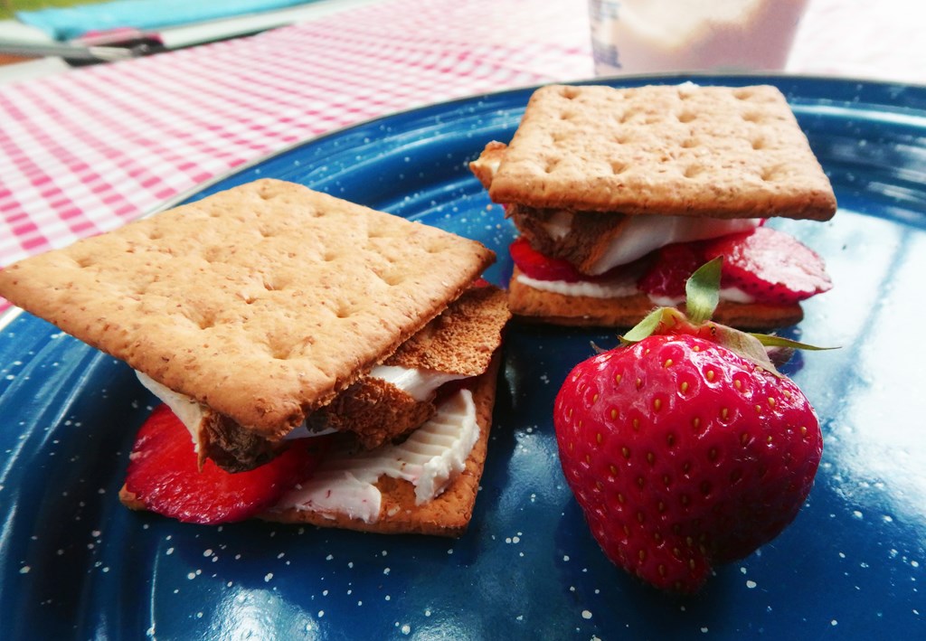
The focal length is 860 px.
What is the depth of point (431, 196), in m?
0.21
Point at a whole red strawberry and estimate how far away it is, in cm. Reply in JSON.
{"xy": [685, 447], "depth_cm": 10.7}
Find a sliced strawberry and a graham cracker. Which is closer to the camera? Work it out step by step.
Sliced strawberry: pixel (212, 485), depth ≈ 13.9 cm
Graham cracker: pixel (663, 153), depth ≈ 16.2 cm
Depths: 13.9 < 16.2
Closer to the camera: sliced strawberry
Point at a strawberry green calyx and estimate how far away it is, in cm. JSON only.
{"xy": [707, 327], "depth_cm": 11.6}
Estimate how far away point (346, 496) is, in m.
0.14
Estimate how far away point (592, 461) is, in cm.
11.5
